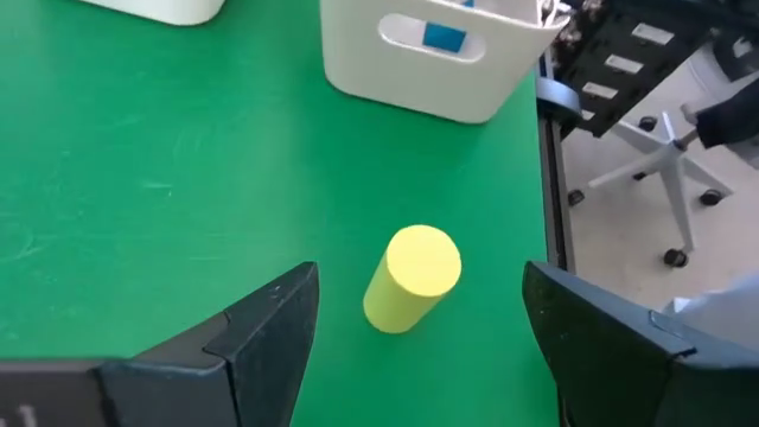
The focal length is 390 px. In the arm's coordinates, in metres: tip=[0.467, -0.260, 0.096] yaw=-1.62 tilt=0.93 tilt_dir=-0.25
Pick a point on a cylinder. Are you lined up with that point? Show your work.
Cylinder: pixel (408, 279)
Spot straight below the gripper: (354, 354)
Error right in the picture: about 0.007 m
Error up in the picture: about 0.014 m
Picture right, in the arm's axes = (cos(yaw), sin(yaw)) = (cos(-1.62), sin(-1.62)) = (-0.049, -0.999)
Picture up, in the arm's axes = (-sin(yaw), cos(yaw)) = (0.999, -0.049)
Move = error right * picture right + error up * picture up = 0.007 * (-0.049, -0.999) + 0.014 * (0.999, -0.049) = (0.014, -0.008) m
Goal = tip + move = (0.467, -0.260) + (0.014, -0.008) = (0.481, -0.268) m
Distance to move = sqrt(0.014^2 + (-0.008)^2) = 0.016 m
Lined up (within 0.02 m)? 0.016 < 0.02, so yes
